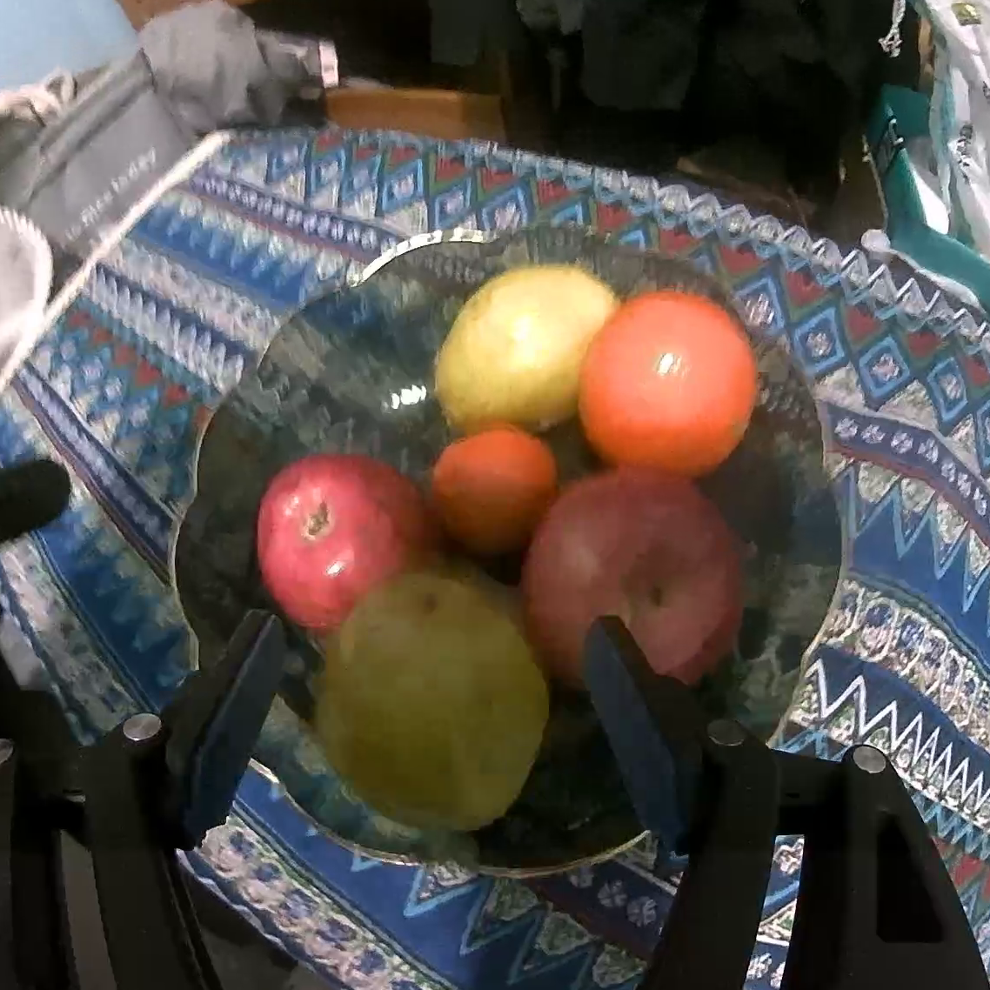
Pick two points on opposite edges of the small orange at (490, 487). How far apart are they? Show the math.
Real size ≈ 4.5 cm
Edges: (458, 541), (524, 431)
Size in the image = √((524 - 458)² + (541 - 431)²) = 128 px
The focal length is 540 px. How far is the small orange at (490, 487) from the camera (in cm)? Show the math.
Distance = focal length · real size / size in the image = 540 · 4.5 / 128 = 19.0 cm
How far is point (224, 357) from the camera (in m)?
0.299
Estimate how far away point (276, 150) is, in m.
0.331
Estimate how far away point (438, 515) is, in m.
0.190
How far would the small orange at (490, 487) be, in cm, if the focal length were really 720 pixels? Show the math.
Distance = focal length · real size / size in the image = 720 · 4.5 / 128 = 25.3 cm
